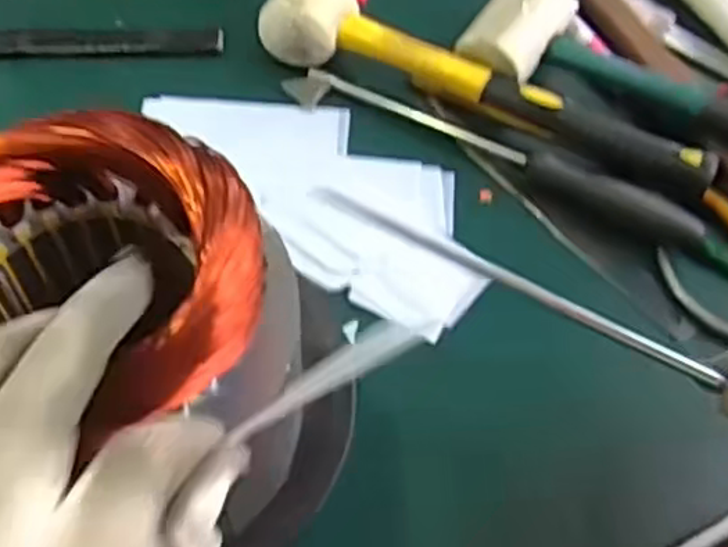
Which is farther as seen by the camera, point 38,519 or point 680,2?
point 680,2

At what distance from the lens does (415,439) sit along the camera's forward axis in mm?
446

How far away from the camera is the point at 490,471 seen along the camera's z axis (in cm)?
44.4

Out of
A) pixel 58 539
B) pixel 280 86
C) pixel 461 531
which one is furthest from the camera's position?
pixel 280 86

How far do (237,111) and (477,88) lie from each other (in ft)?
0.492

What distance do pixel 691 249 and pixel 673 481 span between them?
130 millimetres

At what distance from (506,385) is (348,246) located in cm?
11.5

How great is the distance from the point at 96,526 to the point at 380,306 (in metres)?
0.279

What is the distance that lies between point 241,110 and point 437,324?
0.191 metres

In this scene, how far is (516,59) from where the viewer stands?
53.8 cm

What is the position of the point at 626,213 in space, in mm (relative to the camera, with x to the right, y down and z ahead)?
(149, -34, 507)

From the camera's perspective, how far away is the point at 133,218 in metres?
0.348

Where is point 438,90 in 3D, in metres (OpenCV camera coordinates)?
(0.047, -0.114, 0.551)

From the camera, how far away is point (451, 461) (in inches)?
17.50

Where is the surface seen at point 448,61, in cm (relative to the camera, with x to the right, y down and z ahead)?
(5.1, -12.7, 53.2)

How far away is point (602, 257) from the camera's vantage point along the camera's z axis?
1.667 ft

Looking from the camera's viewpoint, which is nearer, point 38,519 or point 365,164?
point 38,519

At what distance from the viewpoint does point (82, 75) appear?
1.862ft

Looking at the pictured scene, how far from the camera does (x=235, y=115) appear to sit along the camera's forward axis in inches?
21.71

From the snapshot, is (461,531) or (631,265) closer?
(461,531)

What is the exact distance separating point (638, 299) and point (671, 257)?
0.106 feet

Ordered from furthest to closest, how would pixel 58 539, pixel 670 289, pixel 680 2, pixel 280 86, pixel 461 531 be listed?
1. pixel 680 2
2. pixel 280 86
3. pixel 670 289
4. pixel 461 531
5. pixel 58 539

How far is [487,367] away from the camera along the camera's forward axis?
46.5 cm
